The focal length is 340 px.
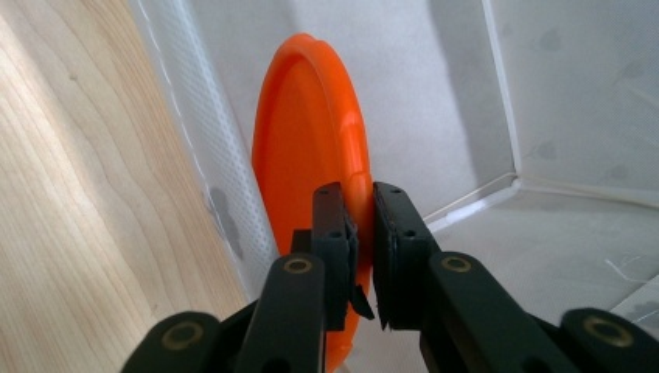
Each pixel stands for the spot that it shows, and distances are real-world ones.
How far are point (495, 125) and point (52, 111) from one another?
35.9cm

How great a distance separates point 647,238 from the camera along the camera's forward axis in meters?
0.215

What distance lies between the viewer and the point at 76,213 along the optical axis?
0.753ft

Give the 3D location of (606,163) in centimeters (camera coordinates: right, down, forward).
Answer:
(21.7, -1.7, 26.2)

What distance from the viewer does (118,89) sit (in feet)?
0.746

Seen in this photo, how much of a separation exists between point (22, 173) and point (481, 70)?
369 millimetres

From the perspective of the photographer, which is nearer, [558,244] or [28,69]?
[28,69]

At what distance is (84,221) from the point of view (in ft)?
0.759

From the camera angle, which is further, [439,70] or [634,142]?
[439,70]

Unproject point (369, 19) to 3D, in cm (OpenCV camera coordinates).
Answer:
(3.3, -13.9, 28.0)

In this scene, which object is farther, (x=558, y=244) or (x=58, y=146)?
(x=558, y=244)

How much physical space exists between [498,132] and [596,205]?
104mm

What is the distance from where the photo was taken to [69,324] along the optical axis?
9.37 inches

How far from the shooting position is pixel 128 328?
0.249 meters

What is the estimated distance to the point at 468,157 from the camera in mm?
325

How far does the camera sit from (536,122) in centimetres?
30.6

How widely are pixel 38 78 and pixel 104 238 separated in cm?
11.1
